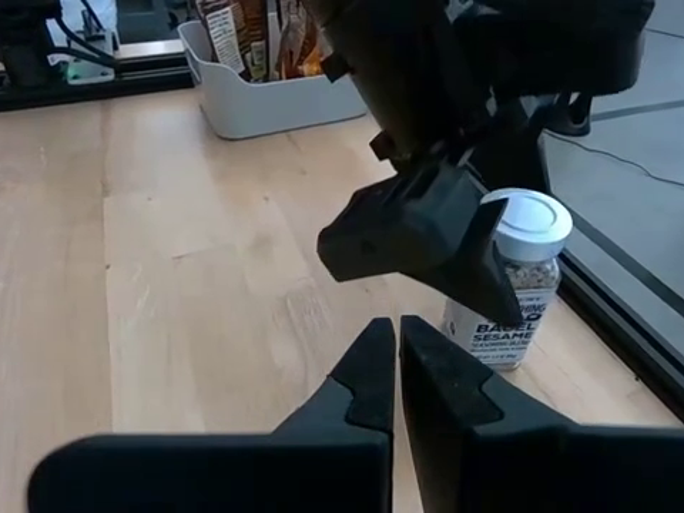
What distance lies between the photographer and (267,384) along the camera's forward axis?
0.272m

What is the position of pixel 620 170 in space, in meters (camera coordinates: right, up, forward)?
(1.274, 0.394, 2.079)

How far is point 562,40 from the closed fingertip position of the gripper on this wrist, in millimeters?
130

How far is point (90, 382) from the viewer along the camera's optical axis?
27.0 cm

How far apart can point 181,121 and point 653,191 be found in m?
2.102

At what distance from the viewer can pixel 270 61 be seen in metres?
0.533

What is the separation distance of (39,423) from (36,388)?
2.5 centimetres

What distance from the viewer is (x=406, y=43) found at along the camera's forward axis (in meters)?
0.175

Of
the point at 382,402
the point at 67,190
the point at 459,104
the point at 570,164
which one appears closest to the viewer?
the point at 382,402

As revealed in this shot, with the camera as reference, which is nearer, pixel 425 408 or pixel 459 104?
pixel 425 408

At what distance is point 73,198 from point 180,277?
14.9 cm

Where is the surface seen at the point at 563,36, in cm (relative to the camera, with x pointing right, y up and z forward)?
(7.9, 7.9, 16.3)

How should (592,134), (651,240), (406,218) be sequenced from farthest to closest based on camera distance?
(592,134)
(651,240)
(406,218)

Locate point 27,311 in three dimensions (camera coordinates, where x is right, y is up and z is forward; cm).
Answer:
(-21.0, -3.7, 30.8)

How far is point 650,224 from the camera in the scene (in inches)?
69.98

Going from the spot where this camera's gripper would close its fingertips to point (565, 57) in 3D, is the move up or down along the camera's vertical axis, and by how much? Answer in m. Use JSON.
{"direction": "up", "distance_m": 0.092}

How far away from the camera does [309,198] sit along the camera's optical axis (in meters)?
0.410

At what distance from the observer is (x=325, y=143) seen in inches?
19.06

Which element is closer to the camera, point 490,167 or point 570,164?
point 490,167

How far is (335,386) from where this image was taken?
0.233 ft

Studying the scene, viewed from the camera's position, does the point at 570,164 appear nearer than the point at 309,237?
No

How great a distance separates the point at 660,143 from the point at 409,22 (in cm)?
266.3

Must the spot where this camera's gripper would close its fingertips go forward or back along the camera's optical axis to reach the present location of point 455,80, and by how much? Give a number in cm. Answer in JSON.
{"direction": "forward", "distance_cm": 7.1}

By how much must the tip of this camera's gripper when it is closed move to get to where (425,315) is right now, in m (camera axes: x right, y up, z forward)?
(0.045, -0.021, 0.205)

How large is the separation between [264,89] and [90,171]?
18.2 centimetres

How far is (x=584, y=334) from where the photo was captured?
30.5cm

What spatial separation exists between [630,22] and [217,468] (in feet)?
0.604
